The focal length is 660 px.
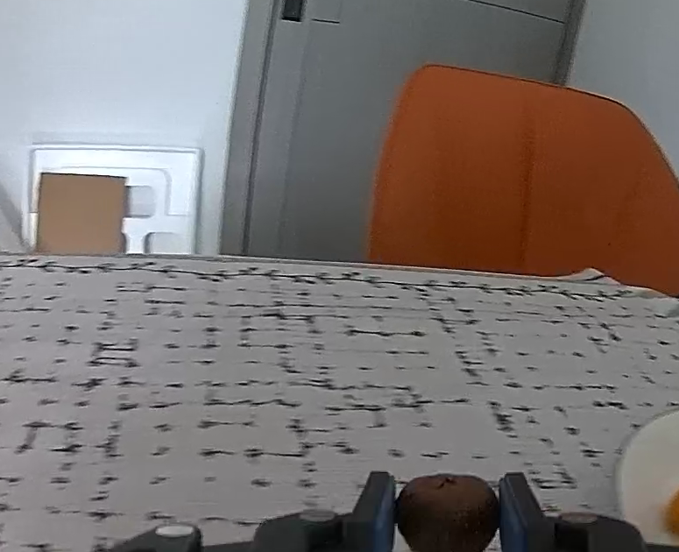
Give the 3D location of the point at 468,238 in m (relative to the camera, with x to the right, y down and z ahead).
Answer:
(0.150, -0.044, 0.753)

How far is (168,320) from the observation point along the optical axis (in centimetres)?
39.9

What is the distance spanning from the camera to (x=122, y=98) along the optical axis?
5.115 ft

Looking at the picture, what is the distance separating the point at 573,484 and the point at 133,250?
1.534m

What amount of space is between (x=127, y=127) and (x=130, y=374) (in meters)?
1.397

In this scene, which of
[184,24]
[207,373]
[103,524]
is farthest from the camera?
[184,24]

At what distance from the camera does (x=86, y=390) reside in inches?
12.59

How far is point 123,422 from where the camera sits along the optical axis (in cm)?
29.8

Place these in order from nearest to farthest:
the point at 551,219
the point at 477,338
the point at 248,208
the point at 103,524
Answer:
the point at 103,524 → the point at 477,338 → the point at 551,219 → the point at 248,208

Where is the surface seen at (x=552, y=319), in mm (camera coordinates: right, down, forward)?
(157, 31, 465)

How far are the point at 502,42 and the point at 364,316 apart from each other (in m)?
1.438

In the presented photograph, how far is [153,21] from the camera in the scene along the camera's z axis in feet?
4.912

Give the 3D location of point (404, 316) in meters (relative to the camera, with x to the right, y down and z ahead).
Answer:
(0.043, 0.027, 0.436)

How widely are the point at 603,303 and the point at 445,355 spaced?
19.2 centimetres

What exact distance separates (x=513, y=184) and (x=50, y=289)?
57.7 cm

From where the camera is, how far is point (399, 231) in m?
0.686

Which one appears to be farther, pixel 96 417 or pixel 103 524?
pixel 96 417

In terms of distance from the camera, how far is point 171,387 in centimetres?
33.0

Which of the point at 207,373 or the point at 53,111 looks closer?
the point at 207,373

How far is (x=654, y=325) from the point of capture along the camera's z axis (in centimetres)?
47.7

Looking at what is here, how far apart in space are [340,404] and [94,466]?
5.18 inches

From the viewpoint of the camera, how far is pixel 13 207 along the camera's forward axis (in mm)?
1609

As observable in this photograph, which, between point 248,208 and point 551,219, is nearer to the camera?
point 551,219
